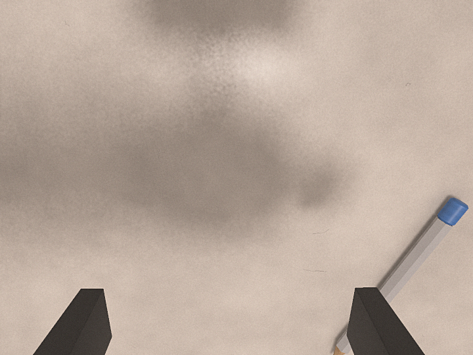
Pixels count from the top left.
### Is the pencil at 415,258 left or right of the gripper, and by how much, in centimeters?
right by 9.7 centimetres

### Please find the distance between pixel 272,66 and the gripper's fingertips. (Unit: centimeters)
approx. 9.8 centimetres

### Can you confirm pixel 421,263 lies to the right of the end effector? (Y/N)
Y

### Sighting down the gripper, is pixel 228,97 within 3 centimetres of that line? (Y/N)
N

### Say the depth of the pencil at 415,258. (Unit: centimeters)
approx. 17.3 centimetres

